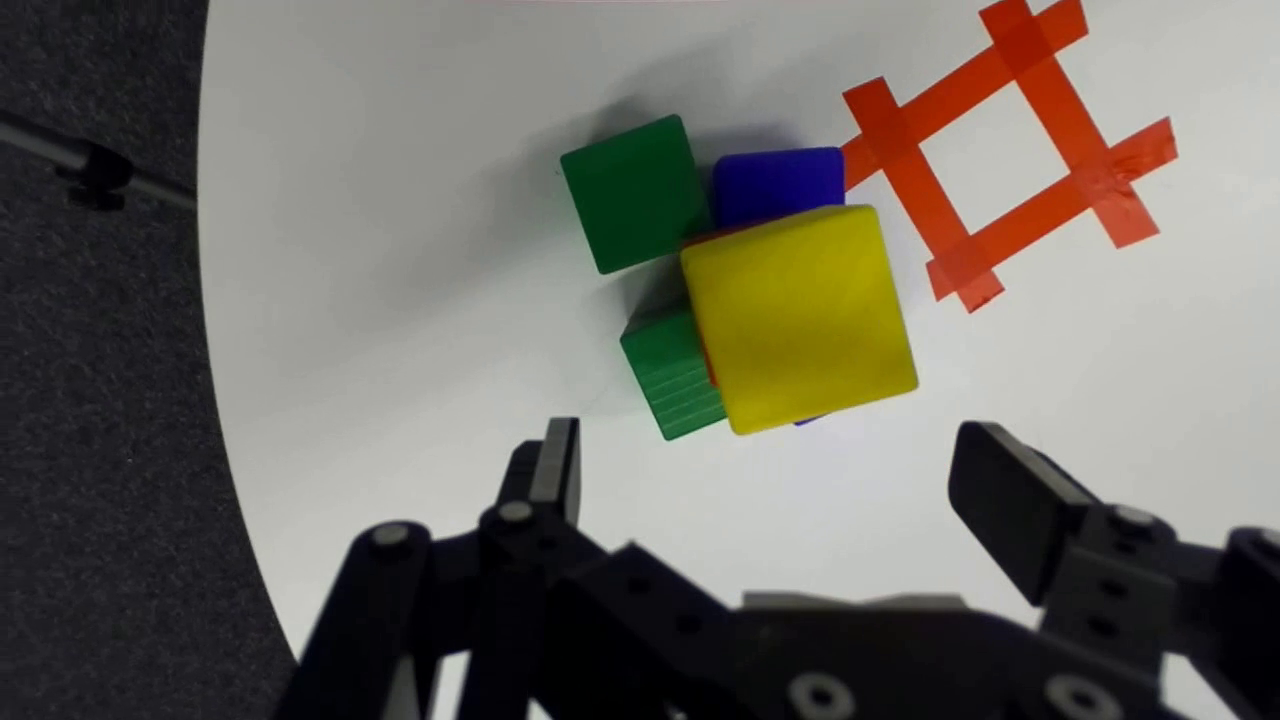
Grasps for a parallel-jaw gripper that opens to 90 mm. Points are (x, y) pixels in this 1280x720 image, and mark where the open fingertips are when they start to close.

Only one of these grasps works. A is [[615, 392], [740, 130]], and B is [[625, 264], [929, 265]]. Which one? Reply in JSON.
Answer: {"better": "B", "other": "slips"}

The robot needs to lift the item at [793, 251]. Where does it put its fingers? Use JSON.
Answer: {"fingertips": [[666, 341], [904, 272]]}

